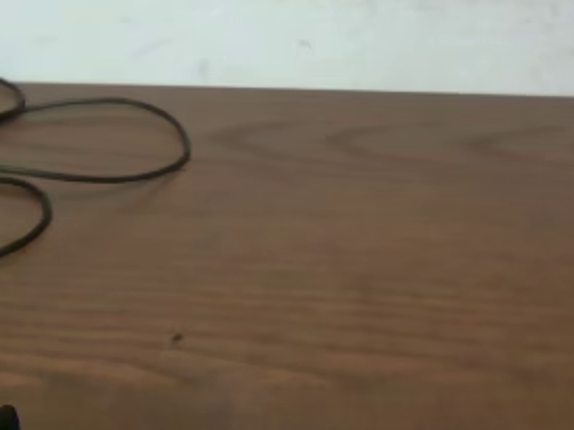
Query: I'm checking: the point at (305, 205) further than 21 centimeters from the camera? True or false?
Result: True.
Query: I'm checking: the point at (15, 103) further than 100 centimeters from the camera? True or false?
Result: False.
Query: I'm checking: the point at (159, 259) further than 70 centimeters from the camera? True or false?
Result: False.
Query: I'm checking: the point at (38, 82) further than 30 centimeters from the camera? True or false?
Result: True.
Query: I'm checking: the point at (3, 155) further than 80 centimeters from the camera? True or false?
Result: False.
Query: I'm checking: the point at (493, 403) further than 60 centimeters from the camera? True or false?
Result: False.
